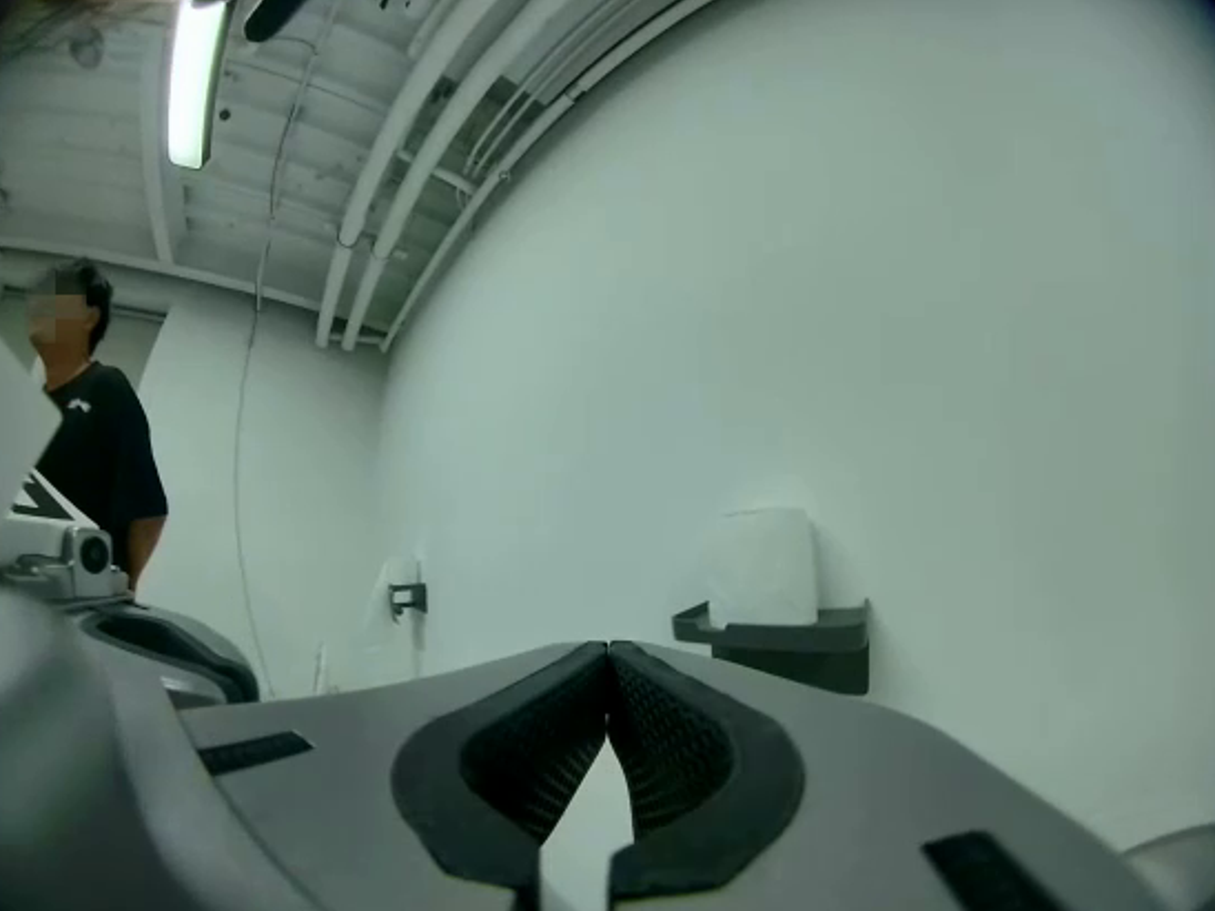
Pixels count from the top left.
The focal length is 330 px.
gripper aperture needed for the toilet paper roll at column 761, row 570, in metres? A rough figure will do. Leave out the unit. 0.09
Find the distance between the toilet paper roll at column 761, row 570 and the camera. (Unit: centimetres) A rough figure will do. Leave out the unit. 26
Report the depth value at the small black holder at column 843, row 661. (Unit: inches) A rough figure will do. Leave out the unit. 10
